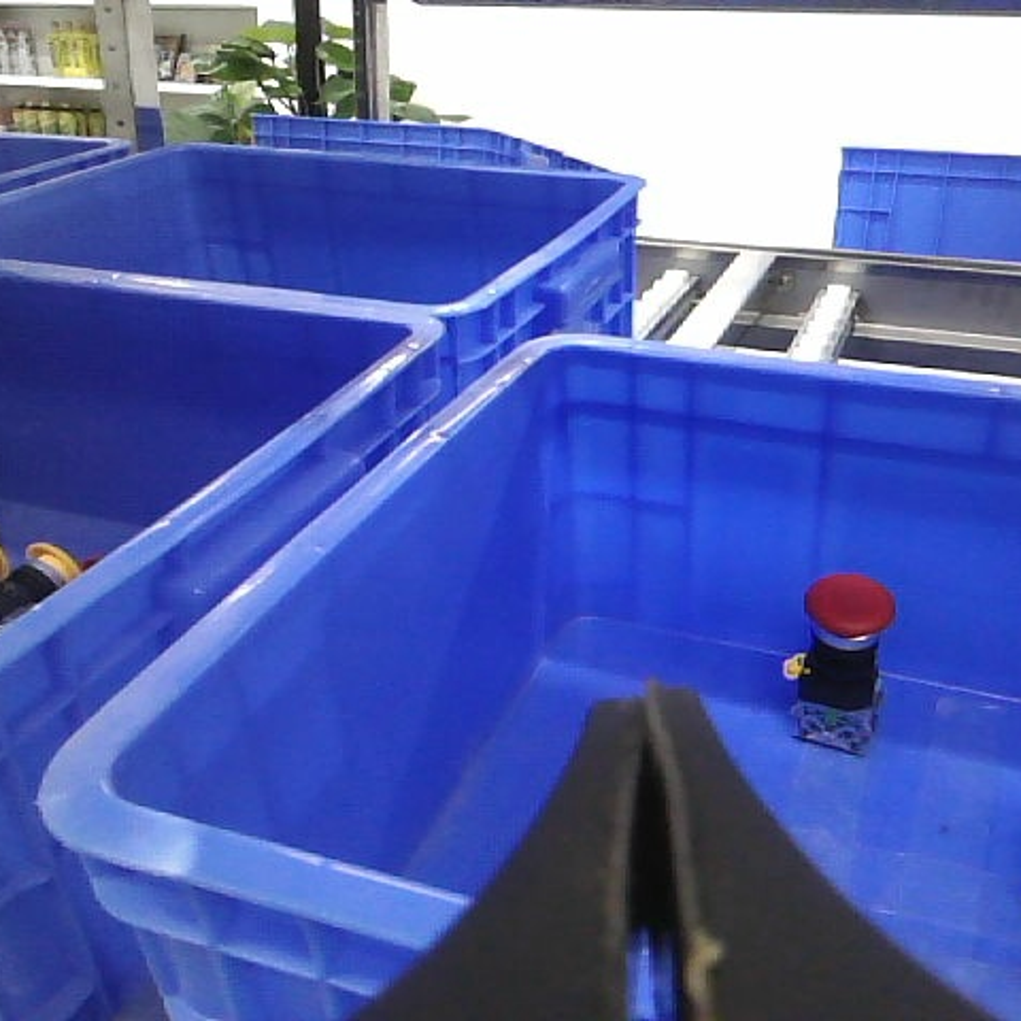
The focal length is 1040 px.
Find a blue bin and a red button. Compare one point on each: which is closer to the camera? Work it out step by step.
Blue bin: pixel (298, 796), depth ≈ 32.3 cm
Red button: pixel (847, 605), depth ≈ 42.8 cm
Comparison: 32.3 < 42.8
Answer: blue bin
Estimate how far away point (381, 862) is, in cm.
38.1
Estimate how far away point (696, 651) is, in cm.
51.2
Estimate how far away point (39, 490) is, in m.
0.622
